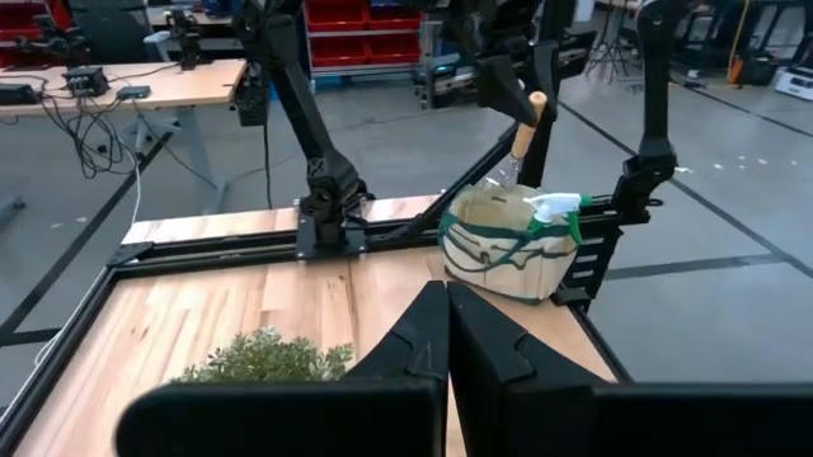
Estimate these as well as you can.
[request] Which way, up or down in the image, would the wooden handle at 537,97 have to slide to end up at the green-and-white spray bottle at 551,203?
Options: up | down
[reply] down
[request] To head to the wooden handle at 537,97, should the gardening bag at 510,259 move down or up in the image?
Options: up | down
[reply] up
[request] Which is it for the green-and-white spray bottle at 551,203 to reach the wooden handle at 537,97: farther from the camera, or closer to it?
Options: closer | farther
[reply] closer
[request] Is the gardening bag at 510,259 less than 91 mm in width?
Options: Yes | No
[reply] No
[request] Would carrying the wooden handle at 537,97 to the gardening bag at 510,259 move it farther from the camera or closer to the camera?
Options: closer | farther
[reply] farther
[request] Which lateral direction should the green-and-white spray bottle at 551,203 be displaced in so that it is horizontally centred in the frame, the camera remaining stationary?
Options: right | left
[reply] left
